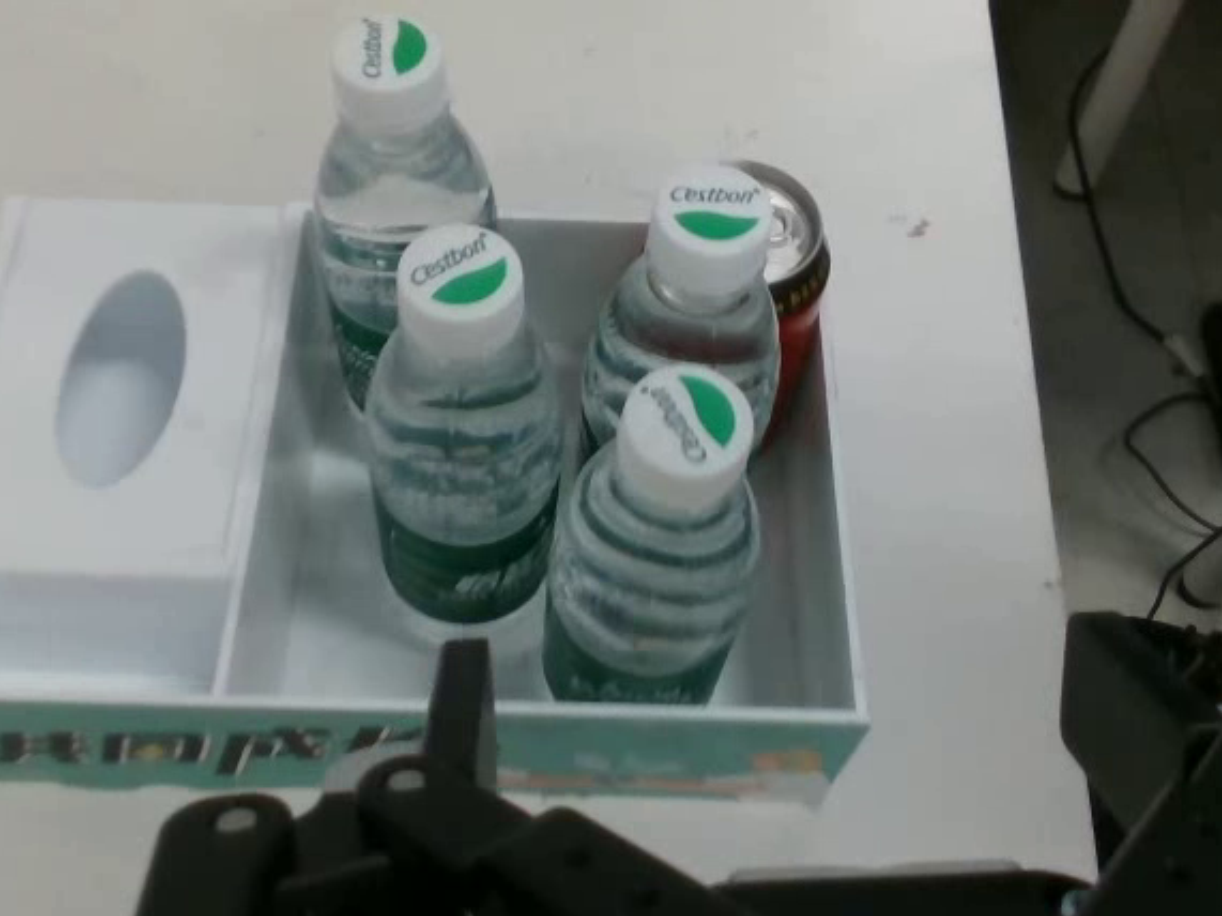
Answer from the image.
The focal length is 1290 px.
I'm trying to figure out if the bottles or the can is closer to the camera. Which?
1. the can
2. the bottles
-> 2
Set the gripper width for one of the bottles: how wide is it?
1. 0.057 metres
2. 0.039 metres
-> 1
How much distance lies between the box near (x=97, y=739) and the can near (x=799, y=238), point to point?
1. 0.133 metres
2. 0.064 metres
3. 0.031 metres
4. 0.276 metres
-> 4
